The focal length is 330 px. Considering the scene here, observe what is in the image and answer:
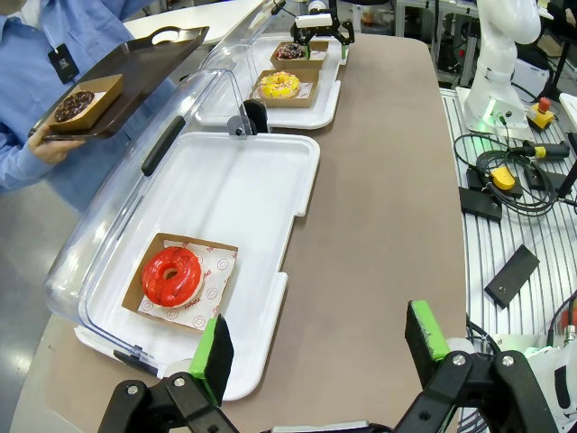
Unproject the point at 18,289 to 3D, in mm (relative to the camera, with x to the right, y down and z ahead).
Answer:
(-1720, 436, 1545)

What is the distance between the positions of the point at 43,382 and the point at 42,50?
1493 millimetres

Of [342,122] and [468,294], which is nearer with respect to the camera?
[468,294]

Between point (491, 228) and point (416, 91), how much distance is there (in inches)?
14.30

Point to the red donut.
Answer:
(172,275)

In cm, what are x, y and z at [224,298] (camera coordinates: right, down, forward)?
(-8.8, 10.7, 43.7)

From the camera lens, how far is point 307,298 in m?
0.433

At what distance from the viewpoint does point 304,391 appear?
36.0 centimetres

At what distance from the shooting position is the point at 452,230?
18.45 inches

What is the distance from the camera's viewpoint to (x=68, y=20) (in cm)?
47.5

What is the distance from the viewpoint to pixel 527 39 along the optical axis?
1.761 feet

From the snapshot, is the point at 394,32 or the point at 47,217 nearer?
the point at 47,217

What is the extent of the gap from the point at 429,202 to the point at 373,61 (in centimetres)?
50.0

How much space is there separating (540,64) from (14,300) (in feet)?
12.297

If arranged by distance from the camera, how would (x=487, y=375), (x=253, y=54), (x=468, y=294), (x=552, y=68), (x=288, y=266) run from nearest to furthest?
(x=487, y=375) < (x=288, y=266) < (x=468, y=294) < (x=253, y=54) < (x=552, y=68)

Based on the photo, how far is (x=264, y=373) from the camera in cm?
37.7

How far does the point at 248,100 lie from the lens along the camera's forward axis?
59.9 centimetres

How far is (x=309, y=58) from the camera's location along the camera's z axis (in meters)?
0.811
